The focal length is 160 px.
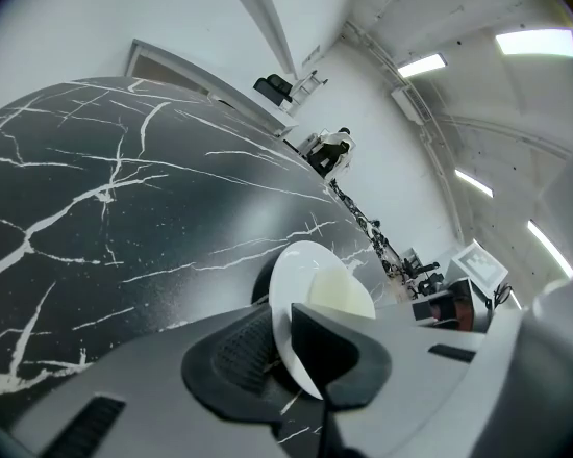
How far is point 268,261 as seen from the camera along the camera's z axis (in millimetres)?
140

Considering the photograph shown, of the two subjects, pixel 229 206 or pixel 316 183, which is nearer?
pixel 229 206

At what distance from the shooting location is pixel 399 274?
390.9cm

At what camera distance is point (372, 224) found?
14.860 ft

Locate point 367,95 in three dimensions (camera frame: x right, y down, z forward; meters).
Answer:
(1.929, -3.153, 2.826)

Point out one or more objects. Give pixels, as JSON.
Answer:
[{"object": "food", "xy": [340, 293]}, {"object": "plate", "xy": [298, 297]}]

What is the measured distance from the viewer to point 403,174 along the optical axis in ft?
12.074

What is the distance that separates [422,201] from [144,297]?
5.810m

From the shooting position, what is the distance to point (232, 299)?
98mm

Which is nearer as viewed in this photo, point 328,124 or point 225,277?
point 225,277

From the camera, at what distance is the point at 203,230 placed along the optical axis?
0.375 feet

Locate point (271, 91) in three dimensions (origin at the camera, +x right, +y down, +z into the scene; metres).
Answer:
(-0.170, -1.688, 1.551)

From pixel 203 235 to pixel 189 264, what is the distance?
0.027m

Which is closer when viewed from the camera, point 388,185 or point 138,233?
point 138,233

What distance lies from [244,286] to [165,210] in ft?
0.272

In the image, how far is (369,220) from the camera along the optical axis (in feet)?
15.053

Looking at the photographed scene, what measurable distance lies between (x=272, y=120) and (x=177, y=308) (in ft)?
2.207

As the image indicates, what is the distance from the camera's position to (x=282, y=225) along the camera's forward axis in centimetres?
19.4
